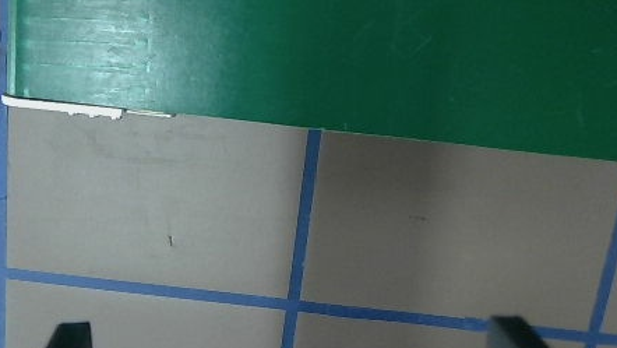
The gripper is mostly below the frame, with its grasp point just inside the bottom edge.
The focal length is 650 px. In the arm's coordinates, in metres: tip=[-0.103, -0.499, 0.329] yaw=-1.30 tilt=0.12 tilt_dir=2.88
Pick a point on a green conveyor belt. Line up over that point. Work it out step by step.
Green conveyor belt: at (489, 24)
Spot straight below the gripper: (278, 108)
Offset right in the image ≈ 0.128 m
Offset up in the image ≈ 0.054 m
Image right, in the arm's axes = (cos(yaw), sin(yaw)) = (cos(-1.30), sin(-1.30)) = (0.267, -0.964)
Image up, in the arm's axes = (-sin(yaw), cos(yaw)) = (0.964, 0.267)
Move = offset right · image right + offset up · image up = 0.128 · (0.267, -0.964) + 0.054 · (0.964, 0.267) = (0.086, -0.109) m
Goal = tip + move = (-0.103, -0.499) + (0.086, -0.109) = (-0.017, -0.608) m
Distance to move = √(0.086² + (-0.109)²) = 0.139 m
Lined up to begin with (within 0.02 m)? 0.139 ≥ 0.02, so no
